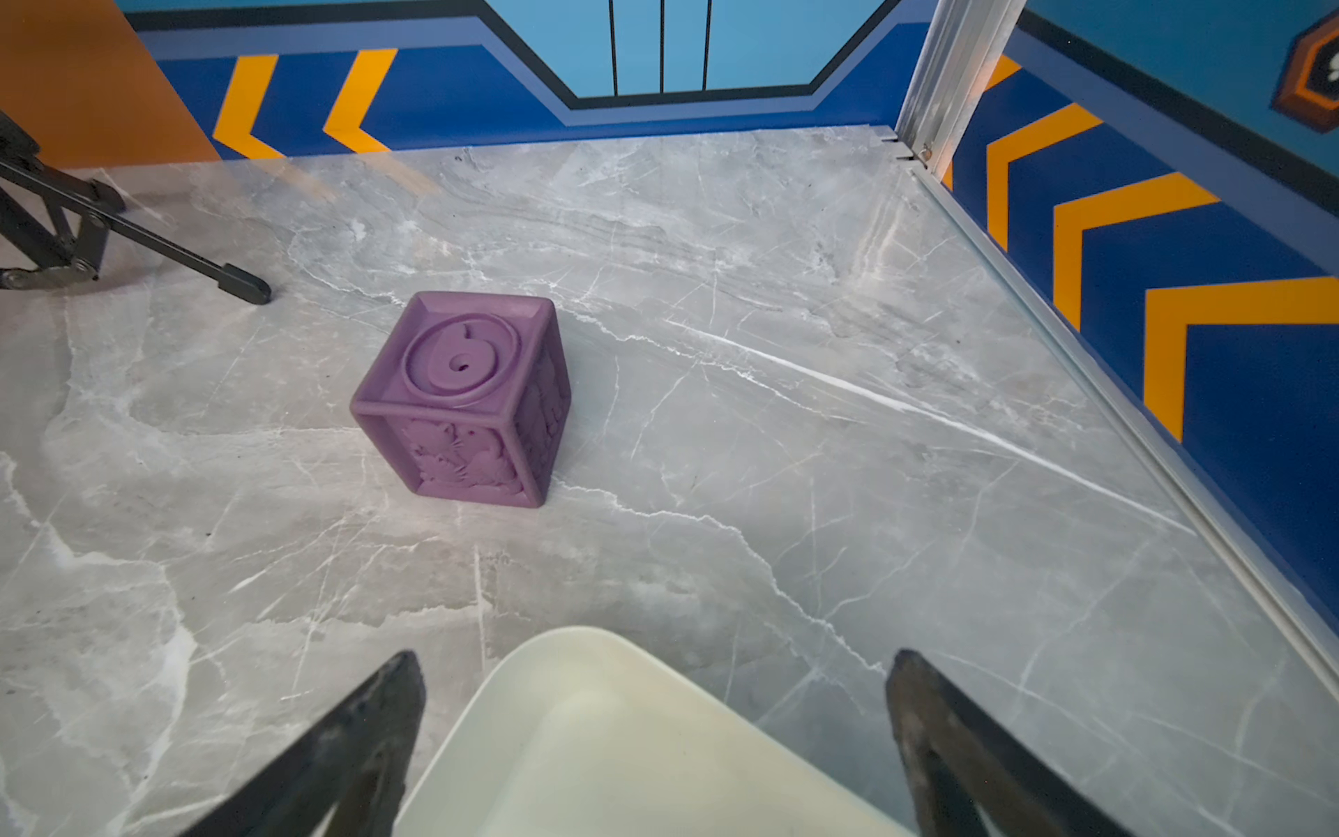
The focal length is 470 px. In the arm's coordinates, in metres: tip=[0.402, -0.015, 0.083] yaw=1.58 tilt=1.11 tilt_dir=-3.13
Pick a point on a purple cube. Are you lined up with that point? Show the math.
Purple cube: pixel (464, 398)
Where the gripper would land, going straight down: (656, 715)
Gap right in the picture ≈ -0.063 m
Gap up in the picture ≈ 0.078 m
Picture right, in the arm's axes = (cos(yaw), sin(yaw)) = (cos(1.58), sin(1.58)) = (-0.009, 1.000)
Picture up, in the arm's axes = (-sin(yaw), cos(yaw)) = (-1.000, -0.009)
Move = gap right × picture right + gap up × picture up = -0.063 × (-0.009, 1.000) + 0.078 × (-1.000, -0.009) = (-0.077, -0.064) m
New position = tip + move = (0.402, -0.015) + (-0.077, -0.064) = (0.325, -0.079) m
Length of the move = √((-0.077)² + (-0.064)²) = 0.100 m
Lined up (within 0.02 m)? 0.100 ≥ 0.02, so no
